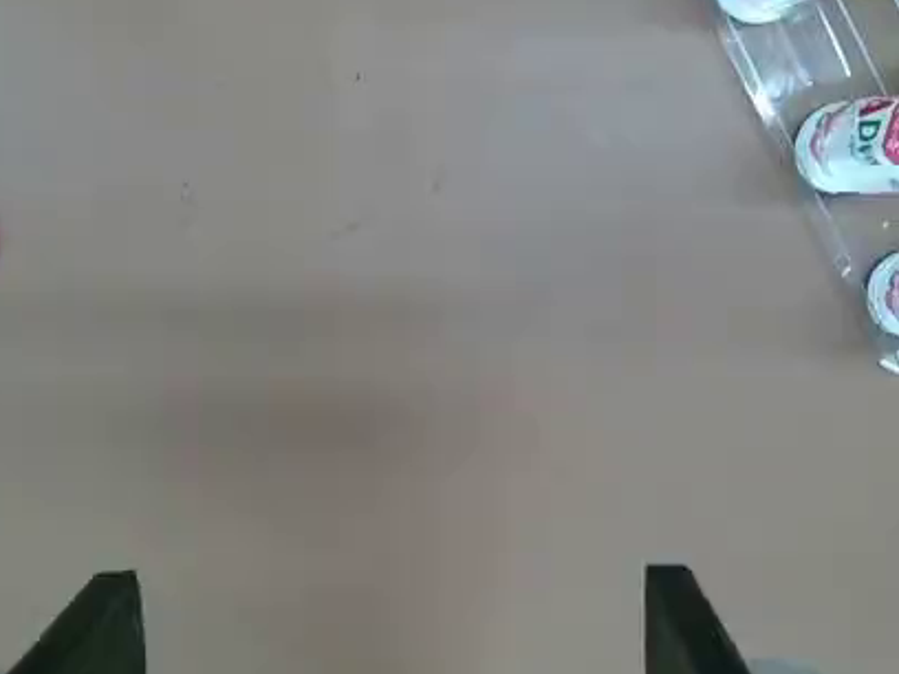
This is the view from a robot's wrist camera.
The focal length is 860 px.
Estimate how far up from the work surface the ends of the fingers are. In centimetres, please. 50.2 centimetres.
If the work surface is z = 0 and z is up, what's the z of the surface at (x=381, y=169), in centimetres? 0.0 centimetres.
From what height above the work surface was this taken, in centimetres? 65.0 centimetres.
